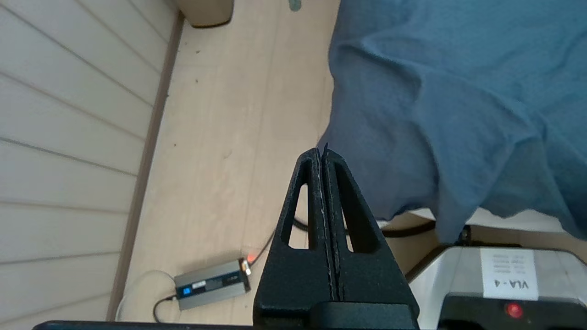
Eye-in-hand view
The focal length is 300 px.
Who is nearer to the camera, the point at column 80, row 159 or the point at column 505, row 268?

point at column 505, row 268

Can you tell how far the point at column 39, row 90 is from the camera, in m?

0.764

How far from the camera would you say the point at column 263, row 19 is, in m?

1.238

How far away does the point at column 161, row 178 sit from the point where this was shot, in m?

1.150

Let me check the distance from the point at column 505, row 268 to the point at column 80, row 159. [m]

1.160

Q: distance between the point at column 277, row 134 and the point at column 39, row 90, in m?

0.690

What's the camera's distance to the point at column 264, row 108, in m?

1.140

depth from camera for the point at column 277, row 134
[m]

1.106

